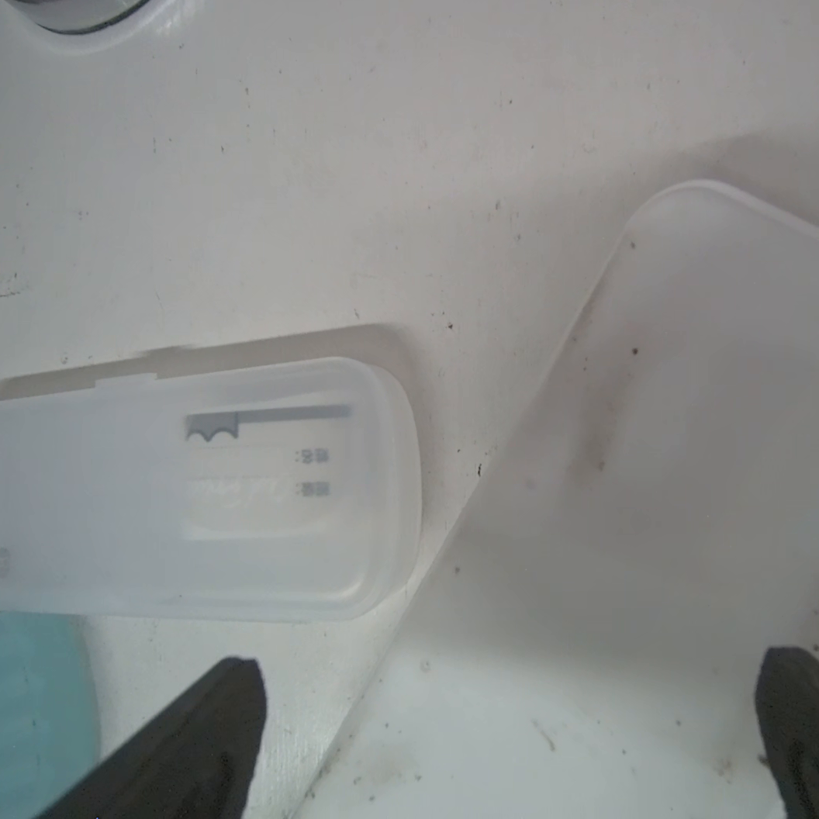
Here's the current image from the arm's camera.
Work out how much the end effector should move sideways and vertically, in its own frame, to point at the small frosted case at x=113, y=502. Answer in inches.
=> Move 5.1 inches to the left and 1.4 inches down.
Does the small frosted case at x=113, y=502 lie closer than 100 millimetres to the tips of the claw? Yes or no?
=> No.
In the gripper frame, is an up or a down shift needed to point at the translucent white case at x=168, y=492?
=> You'd move down.
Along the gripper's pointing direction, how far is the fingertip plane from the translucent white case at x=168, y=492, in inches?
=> Estimated 3.2 inches.
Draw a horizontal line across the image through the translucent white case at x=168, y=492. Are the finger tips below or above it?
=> The finger tips appear below the translucent white case at x=168, y=492 in the image.
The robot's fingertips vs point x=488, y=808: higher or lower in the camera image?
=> In the camera image, the robot's fingertips appear higher than point x=488, y=808.
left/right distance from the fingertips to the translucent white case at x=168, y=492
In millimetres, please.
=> I'd say 106 millimetres to the left.
